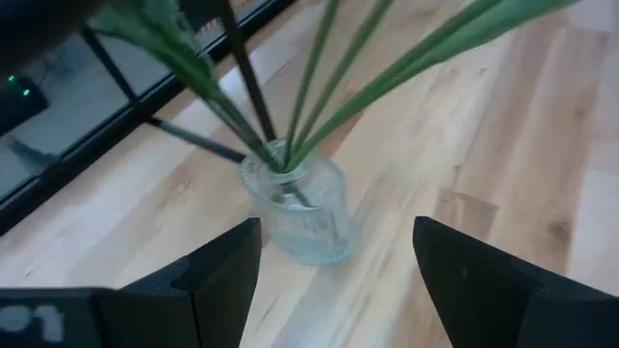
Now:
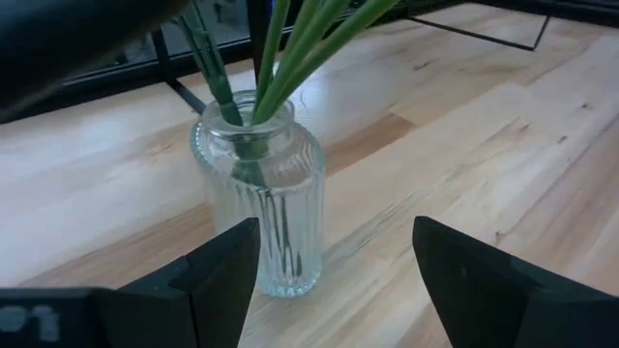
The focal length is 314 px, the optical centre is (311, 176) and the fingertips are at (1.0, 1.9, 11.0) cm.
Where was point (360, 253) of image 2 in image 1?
[373, 213]
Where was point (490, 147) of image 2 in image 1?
[433, 96]
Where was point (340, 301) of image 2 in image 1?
[372, 251]
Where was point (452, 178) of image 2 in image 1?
[415, 132]
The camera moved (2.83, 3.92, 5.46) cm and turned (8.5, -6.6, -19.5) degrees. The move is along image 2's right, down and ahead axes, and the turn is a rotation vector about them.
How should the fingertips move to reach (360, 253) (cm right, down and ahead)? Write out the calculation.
Match in image 1: (373, 213)
Lens distortion: small
With the camera's turn undone = (373, 213) rotated by (-8.5, 6.6, 19.5) degrees = (388, 289)
Disparity in y = 289 - 253 = 36 px
Pixels from centre = 289 - 176 = 113 px
Depth = (focal length * move down - pixels from centre * move ahead) / disparity = (314 * 3.92 - 113 * 5.46) / 36 = (1230.88 - 616.98) / 36 = 613.9 / 36 = 17.1 cm
Right of the camera = (x - centre x) * depth / focal length = (360 - 311) * 17.1 / 314 = 2.7 cm
Down from the camera = (y - centre y) * depth / focal length = (253 - 176) * 17.1 / 314 = 4.2 cm
Offset = (right, down, depth) - fingertips = (2.7, 4.2, 17.1) - (1.0, 1.9, 11.0) = (1.7, 2.3, 6.1) cm
Between the fingers? no
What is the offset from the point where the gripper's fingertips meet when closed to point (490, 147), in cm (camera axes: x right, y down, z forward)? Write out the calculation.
Match in image 1: (433, 96)
Lens distortion: small
With the camera's turn undone = (433, 96) rotated by (-8.5, 6.6, 19.5) degrees = (487, 193)
Disparity in y = 193 - 147 = 46 px
Pixels from centre = 193 - 176 = 17 px
Depth = (focal length * move down - pixels from centre * move ahead) / disparity = (314 * 3.92 - 17 * 5.46) / 46 = (1230.88 - 92.82) / 46 = 1138.06 / 46 = 24.7 cm
Right of the camera ~ 14.2 cm
Down from the camera ~ -2.4 cm
Offset = (right, down, depth) - fingertips = (14.2, -2.4, 24.7) - (1.0, 1.9, 11.0) = (13.2, -4.3, 13.7) cm
Between the fingers? no
